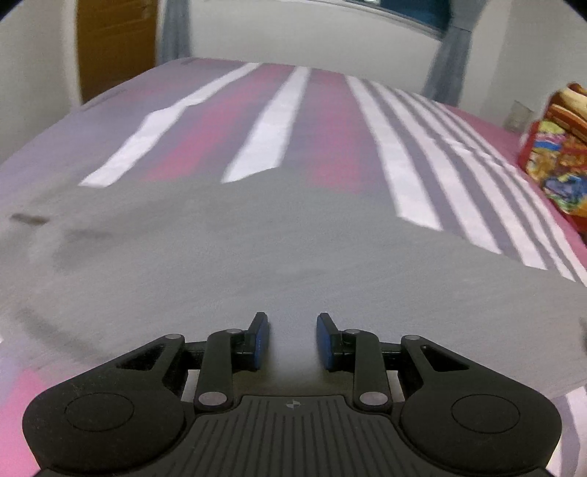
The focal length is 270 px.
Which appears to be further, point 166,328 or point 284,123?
point 284,123

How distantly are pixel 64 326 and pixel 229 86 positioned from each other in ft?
2.251

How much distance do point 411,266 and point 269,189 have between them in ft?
0.522

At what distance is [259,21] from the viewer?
1315 mm

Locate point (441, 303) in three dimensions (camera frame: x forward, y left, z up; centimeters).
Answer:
(21.5, -13.0, -4.4)

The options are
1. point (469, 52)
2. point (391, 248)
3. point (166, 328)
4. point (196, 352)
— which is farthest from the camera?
point (469, 52)

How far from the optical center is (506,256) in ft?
0.938

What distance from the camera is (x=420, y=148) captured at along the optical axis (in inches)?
18.49

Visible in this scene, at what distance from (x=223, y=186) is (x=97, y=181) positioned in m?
0.181

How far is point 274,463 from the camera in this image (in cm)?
4.1

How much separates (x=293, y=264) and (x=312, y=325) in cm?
5.6

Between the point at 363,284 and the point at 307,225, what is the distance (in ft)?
0.246

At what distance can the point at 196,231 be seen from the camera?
0.757ft

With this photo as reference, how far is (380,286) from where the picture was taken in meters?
0.218

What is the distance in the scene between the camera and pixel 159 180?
0.962 ft

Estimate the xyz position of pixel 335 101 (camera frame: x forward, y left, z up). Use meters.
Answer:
(0.607, -0.103, 0.380)

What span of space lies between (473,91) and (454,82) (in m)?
0.252

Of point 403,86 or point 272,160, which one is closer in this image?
point 272,160

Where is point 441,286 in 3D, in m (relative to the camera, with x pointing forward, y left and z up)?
(0.228, -0.137, -0.031)

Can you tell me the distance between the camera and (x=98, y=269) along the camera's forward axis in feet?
0.607

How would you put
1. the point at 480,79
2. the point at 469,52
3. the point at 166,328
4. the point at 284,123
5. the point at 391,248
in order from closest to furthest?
the point at 166,328 → the point at 391,248 → the point at 284,123 → the point at 469,52 → the point at 480,79

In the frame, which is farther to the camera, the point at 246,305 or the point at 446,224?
the point at 446,224

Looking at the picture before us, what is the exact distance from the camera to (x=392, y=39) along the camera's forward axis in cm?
134.3
